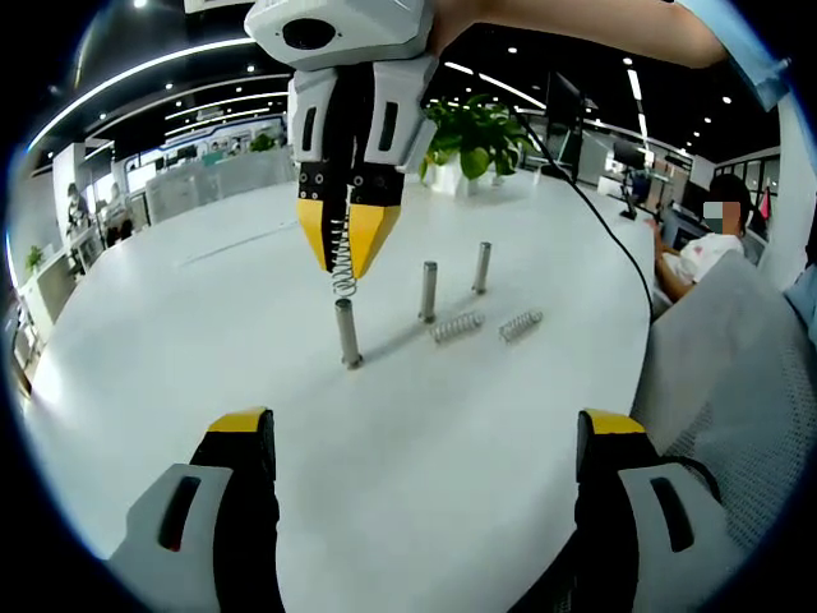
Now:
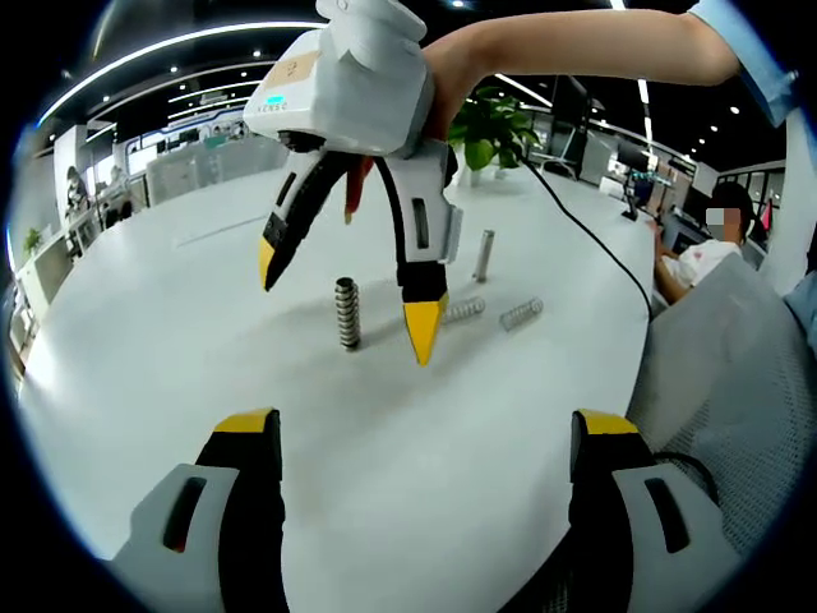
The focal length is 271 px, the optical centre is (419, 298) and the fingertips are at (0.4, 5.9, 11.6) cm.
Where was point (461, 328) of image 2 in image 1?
[462, 342]
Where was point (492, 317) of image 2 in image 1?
[492, 329]
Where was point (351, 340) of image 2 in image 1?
[353, 357]
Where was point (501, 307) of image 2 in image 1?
[500, 318]
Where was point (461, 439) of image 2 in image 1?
[465, 449]
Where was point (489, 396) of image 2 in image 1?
[491, 407]
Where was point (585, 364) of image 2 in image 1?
[586, 370]
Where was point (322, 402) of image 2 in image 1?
[326, 418]
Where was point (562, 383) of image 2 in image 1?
[564, 389]
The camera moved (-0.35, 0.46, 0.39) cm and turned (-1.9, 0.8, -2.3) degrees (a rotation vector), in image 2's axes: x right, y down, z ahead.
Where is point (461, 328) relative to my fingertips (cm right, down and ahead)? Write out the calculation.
Match in image 1: (462, 342)
Lens distortion: small
Without the rotation = (462, 342) rotated by (1.9, -0.8, 2.3) degrees = (456, 334)
Shift in y = 334 - 328 = 6 px, too small to triangulate
Depth by eye ≈ 22.8 cm
Right of the camera = (x - centre x) × depth / focal length = (461 - 419) × 22.8 / 271 = 3.5 cm
Down from the camera = (y - centre y) × depth / focal length = (328 - 298) × 22.8 / 271 = 2.5 cm
From the fingertips = (right, down, depth) - fingertips = (3.5, 2.5, 22.8) - (0.4, 5.9, 11.6) = (3.1, -3.4, 11.2) cm
Between the fingers? no
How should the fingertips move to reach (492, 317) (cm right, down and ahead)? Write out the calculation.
Match in image 1: (492, 329)
Lens distortion: small
Without the rotation = (492, 329) rotated by (1.9, -0.8, 2.3) degrees = (487, 323)
Shift in y = 323 - 317 = 6 px, too small to triangulate
Depth by eye ≈ 24.5 cm
Right of the camera ≈ 6.8 cm
Down from the camera ≈ 1.7 cm
From the fingertips = (right, down, depth) - fingertips = (6.8, 1.7, 24.5) - (0.4, 5.9, 11.6) = (6.4, -4.2, 12.9) cm
Between the fingers? no
